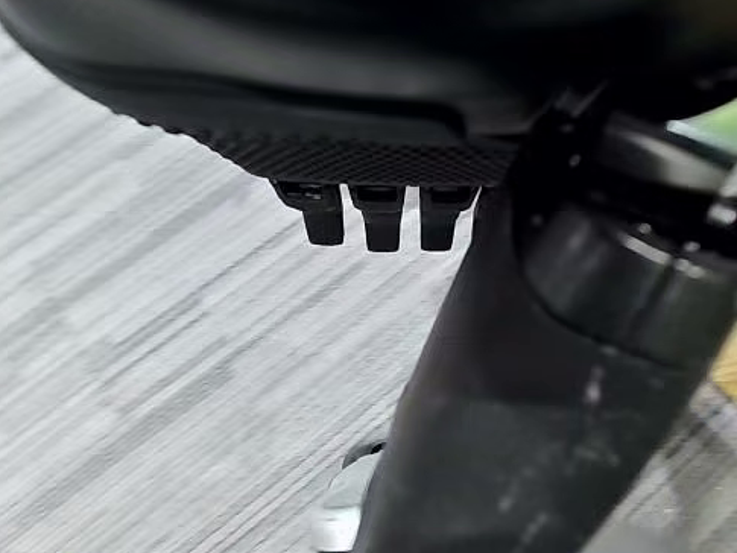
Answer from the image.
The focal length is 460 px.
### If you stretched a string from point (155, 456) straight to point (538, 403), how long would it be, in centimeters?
70.4

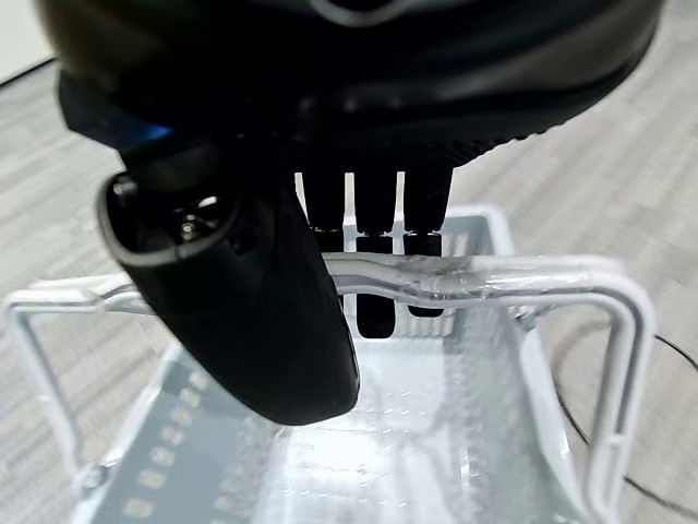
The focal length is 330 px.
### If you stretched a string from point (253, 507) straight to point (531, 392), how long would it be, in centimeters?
32.5

